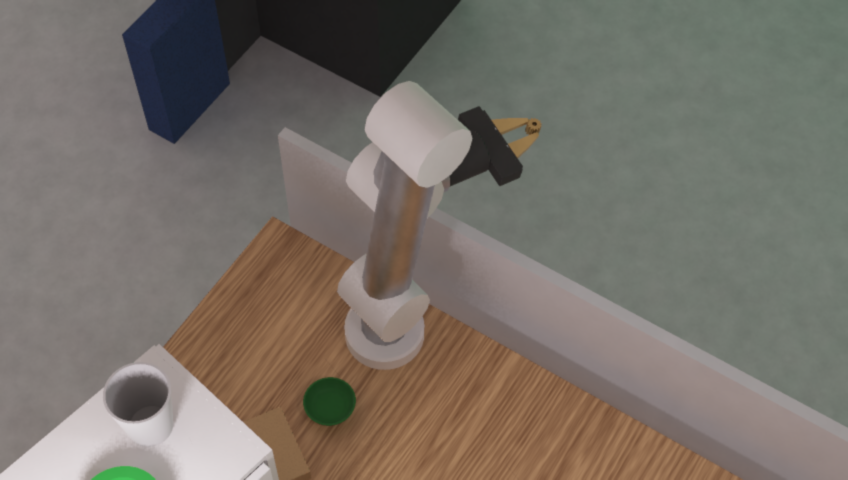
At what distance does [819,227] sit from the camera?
3281 millimetres

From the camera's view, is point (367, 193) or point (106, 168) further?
point (106, 168)

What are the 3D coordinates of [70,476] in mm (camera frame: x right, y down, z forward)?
(-431, 288, 1590)

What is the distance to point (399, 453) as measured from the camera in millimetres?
1982

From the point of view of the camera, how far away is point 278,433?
1.968 meters

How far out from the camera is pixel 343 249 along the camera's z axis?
89.75 inches

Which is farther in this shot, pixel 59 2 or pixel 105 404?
pixel 59 2

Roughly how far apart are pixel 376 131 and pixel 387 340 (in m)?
0.401

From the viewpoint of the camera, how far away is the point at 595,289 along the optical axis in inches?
125.16

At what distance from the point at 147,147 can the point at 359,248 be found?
1.328 metres

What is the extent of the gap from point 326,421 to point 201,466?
0.422m

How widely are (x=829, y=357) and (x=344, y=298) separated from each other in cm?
156.0

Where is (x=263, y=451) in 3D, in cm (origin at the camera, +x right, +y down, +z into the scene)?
(-19.8, 26.1, 160.9)

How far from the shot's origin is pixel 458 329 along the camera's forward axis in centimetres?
209.7

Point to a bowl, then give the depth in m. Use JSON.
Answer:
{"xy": [329, 401], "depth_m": 2.023}

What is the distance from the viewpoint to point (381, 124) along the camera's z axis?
168.4 cm

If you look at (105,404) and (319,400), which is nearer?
(105,404)

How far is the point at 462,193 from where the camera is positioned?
10.912 feet
